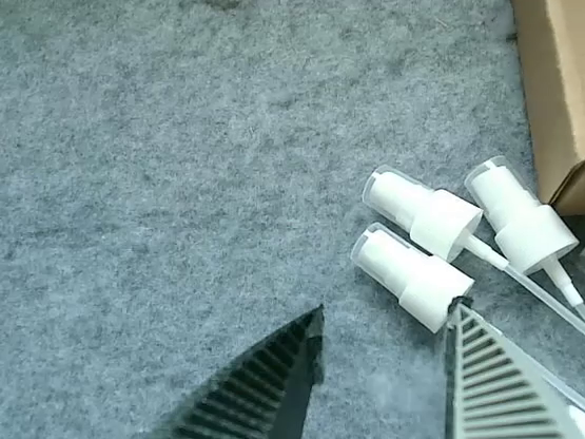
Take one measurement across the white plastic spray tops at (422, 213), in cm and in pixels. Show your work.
Actual size ≈ 4.9 cm
Edge pixels: (366, 185), (491, 248)
Apparent size = √((491 - 366)² + (248 - 185)²) = 140 px
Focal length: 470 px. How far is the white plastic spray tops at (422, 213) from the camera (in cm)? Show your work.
Distance from the camera = focal length · actual size / apparent size = 470 · 4.9 / 140 = 16.4 cm
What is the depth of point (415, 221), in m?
0.168
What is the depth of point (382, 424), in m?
0.167
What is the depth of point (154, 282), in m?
0.195
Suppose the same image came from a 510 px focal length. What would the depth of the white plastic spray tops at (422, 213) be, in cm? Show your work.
Distance from the camera = focal length · actual size / apparent size = 510 · 4.9 / 140 = 17.9 cm
